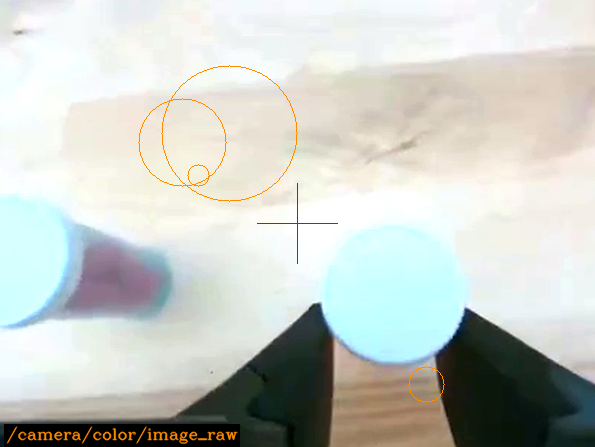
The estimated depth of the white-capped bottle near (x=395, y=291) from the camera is 8.3 cm.
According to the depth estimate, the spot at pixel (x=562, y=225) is 14.7 cm from the camera.
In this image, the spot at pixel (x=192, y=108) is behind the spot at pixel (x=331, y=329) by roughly 8.4 cm.
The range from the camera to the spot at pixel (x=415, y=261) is 8.5 cm.
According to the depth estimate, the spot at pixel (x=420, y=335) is 8.1 cm from the camera.
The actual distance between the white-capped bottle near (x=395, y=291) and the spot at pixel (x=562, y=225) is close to 9.3 cm.
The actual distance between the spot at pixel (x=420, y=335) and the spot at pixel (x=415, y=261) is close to 1.3 cm.
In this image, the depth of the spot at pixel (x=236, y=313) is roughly 15.2 cm.
